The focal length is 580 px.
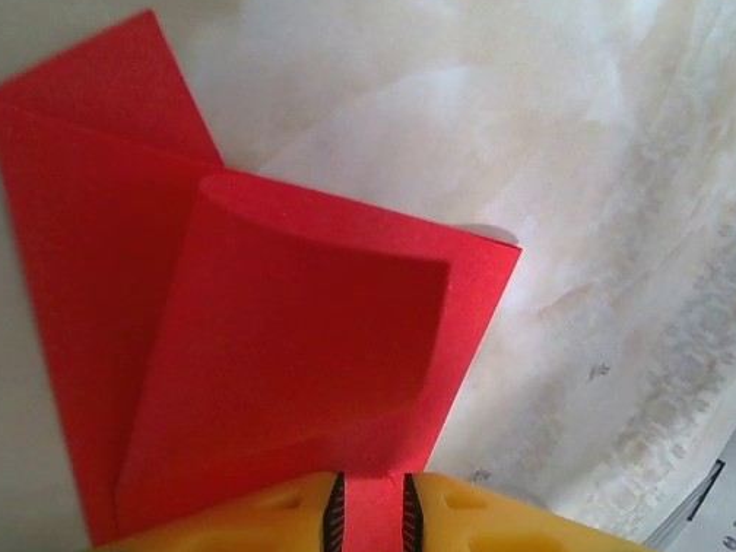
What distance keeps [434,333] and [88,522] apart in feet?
0.176

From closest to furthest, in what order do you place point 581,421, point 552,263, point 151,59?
point 151,59
point 552,263
point 581,421

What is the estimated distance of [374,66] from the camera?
63 millimetres

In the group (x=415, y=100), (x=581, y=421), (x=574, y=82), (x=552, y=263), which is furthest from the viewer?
(x=581, y=421)

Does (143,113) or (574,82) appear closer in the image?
(143,113)

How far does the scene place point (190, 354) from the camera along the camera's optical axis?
0.061 m

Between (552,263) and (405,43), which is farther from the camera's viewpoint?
(552,263)

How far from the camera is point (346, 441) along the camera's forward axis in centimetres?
8.7

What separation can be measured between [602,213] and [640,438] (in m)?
0.167

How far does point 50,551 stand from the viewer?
61 mm

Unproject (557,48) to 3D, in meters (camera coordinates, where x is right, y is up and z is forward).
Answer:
(0.028, 0.033, 0.084)

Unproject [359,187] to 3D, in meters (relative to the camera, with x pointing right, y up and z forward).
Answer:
(-0.001, 0.011, 0.069)

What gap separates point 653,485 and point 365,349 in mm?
320

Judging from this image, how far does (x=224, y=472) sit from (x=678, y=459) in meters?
0.365

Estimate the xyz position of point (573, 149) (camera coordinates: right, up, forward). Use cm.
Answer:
(3.5, 2.2, 10.0)

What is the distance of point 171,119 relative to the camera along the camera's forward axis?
4.9 centimetres

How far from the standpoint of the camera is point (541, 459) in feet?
0.537

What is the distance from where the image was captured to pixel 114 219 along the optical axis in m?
0.050

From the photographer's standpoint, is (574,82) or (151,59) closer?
(151,59)

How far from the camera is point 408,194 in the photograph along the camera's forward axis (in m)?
0.075

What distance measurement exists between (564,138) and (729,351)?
270mm

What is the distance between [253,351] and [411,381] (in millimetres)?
34

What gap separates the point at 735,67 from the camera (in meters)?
0.134
